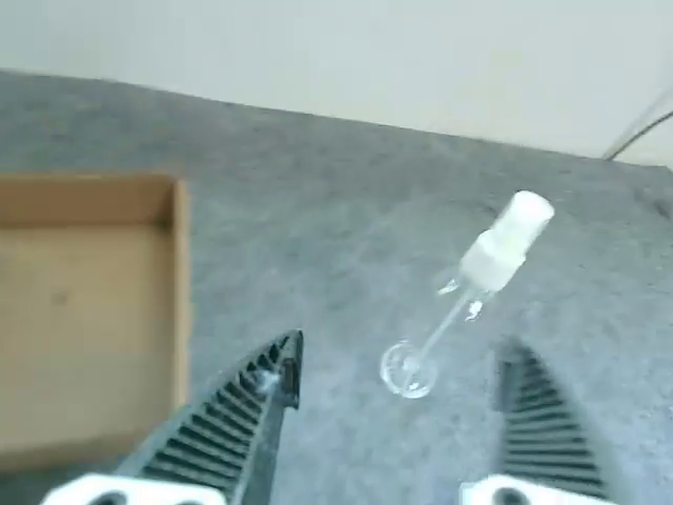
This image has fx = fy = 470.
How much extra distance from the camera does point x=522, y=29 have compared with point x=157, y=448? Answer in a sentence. My estimate is 0.316 meters.
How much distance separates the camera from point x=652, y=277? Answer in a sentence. I'd estimate 0.410 meters.
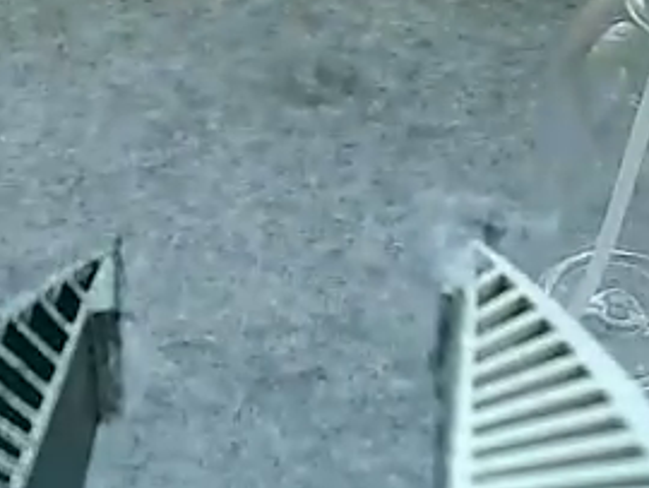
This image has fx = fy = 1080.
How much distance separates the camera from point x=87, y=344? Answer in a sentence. I'd estimate 0.118 meters.
